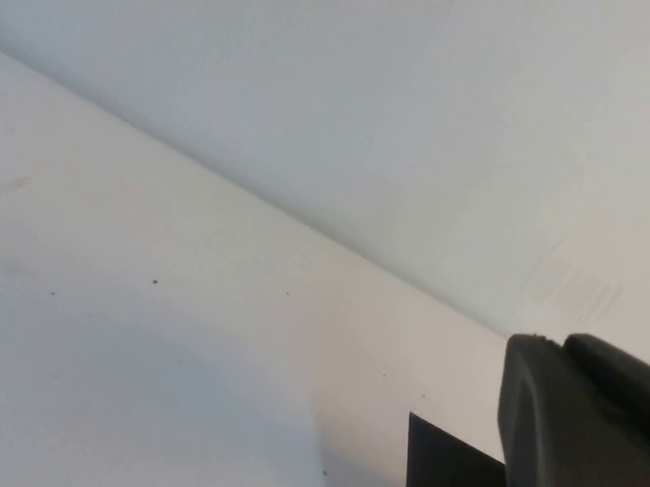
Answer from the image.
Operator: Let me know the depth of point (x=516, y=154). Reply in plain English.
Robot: Seen from the camera, point (x=516, y=154) lies at a depth of 71.6 cm.
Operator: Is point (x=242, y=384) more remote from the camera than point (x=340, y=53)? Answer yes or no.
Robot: no
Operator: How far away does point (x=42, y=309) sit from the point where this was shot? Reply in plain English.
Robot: From the look of it, point (x=42, y=309) is 40.4 cm from the camera.
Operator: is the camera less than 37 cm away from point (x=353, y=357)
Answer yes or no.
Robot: no
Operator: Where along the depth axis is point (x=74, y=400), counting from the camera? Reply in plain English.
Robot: Measured from the camera, point (x=74, y=400) is 35.2 cm away.
